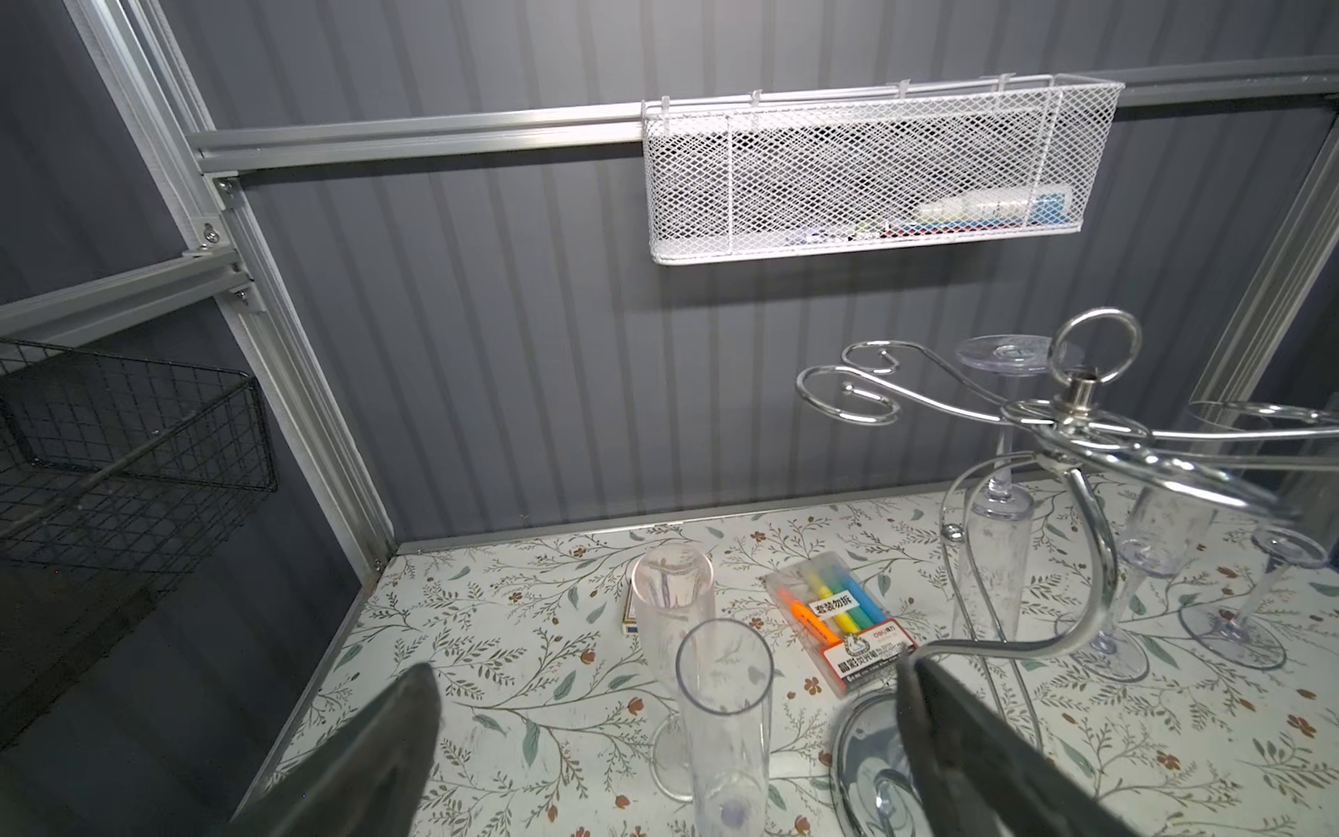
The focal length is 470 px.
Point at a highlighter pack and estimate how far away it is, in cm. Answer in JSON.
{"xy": [853, 640], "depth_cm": 47.2}
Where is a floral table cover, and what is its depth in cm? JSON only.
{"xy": [1206, 751], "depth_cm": 38.6}
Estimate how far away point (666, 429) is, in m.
0.641
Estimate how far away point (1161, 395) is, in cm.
67.5
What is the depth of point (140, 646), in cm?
37.5
